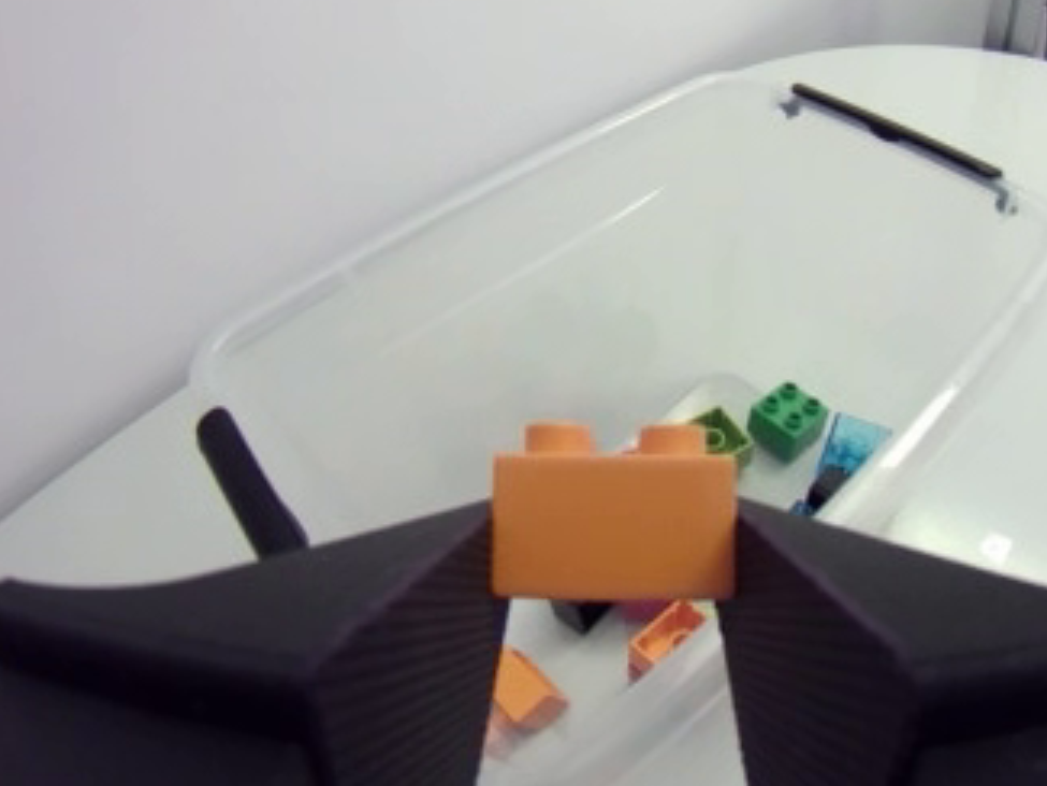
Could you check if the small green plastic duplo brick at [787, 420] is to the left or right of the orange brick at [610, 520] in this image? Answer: Right.
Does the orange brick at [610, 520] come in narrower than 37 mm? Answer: Yes.
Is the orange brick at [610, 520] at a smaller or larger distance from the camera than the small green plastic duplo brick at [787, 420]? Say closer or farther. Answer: Closer.
